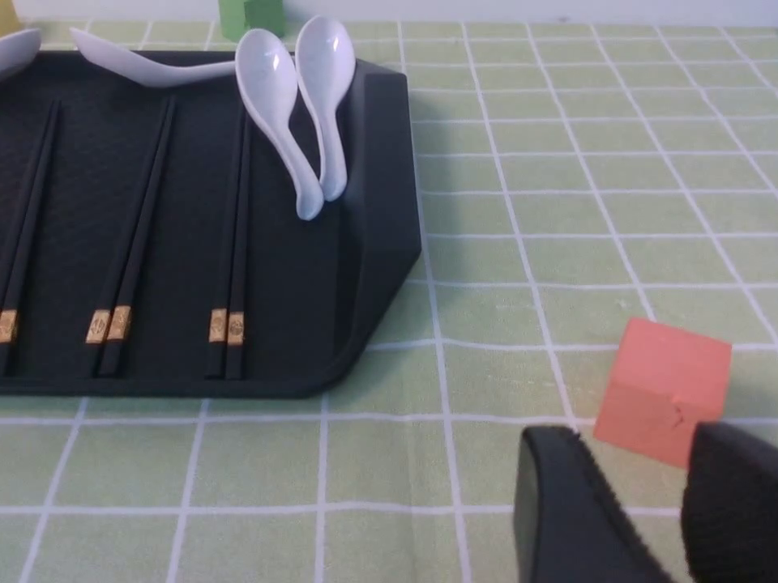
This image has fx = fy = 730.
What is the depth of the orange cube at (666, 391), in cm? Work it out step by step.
Real size ≈ 5.1 cm
Opposite edges: (647, 457), (684, 330)
Apparent size = √((684 − 647)² + (457 − 330)²) = 132 px
Distance from the camera = focal length × real size ÷ apparent size = 730 × 5.1 ÷ 132 = 28.2 cm
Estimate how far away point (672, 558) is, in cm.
25.2
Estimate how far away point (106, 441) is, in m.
0.296
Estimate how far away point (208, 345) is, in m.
0.327
